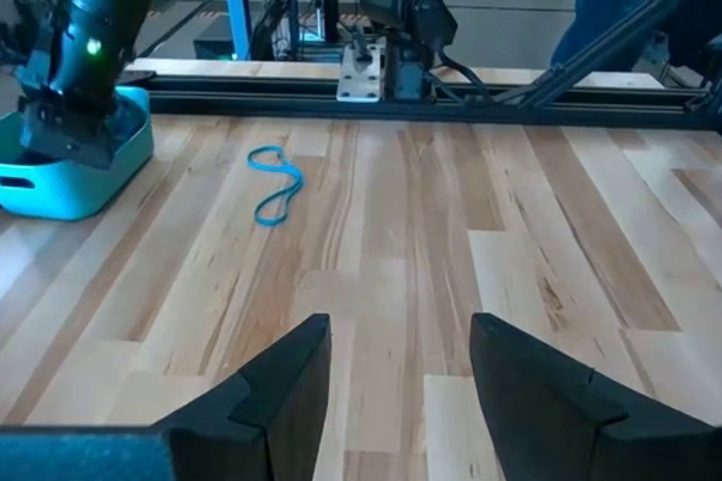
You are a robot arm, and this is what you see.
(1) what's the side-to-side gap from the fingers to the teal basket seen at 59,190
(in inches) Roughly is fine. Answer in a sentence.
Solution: The arm's lateral step to align the jaws with the teal basket seen at 59,190 is 10in left.
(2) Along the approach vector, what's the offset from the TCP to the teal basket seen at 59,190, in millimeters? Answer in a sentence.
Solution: The approach-axis offset between the TCP and the teal basket seen at 59,190 is 255mm.
